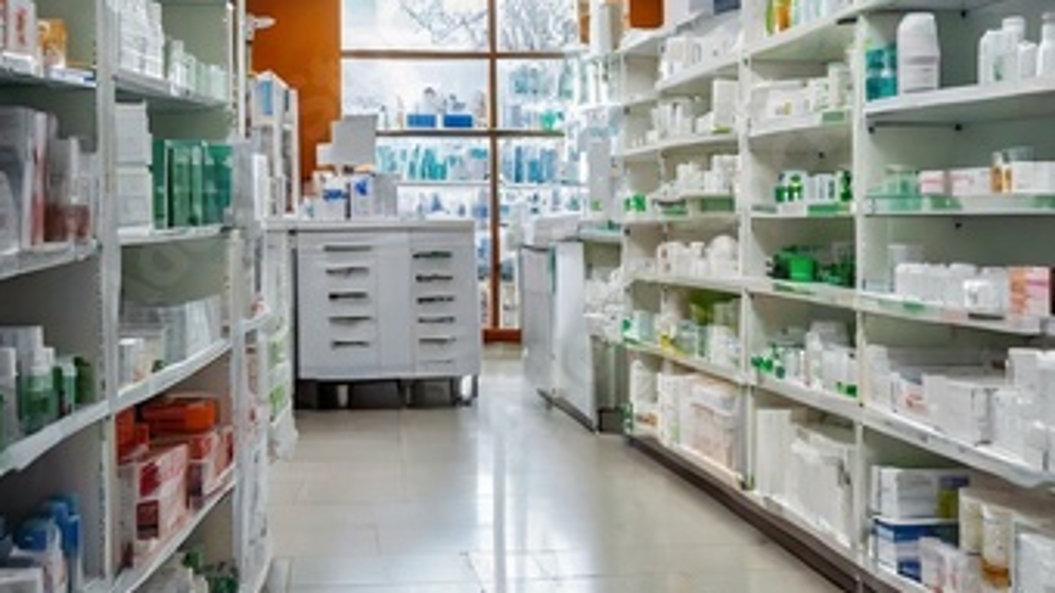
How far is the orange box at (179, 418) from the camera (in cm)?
452.0
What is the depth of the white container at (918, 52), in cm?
516.4
